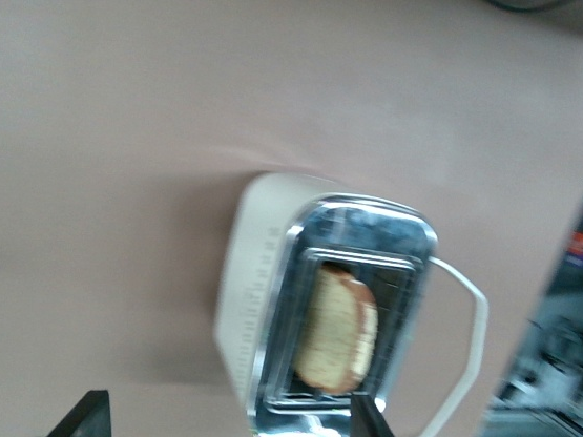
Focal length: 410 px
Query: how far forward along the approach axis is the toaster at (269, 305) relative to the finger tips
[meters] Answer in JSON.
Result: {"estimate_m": 0.190}
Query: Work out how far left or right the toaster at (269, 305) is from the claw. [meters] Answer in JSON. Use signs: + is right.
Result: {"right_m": 0.020}
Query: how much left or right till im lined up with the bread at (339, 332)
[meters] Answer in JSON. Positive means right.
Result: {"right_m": 0.080}
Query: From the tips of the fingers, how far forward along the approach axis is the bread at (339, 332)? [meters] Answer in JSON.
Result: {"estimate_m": 0.181}
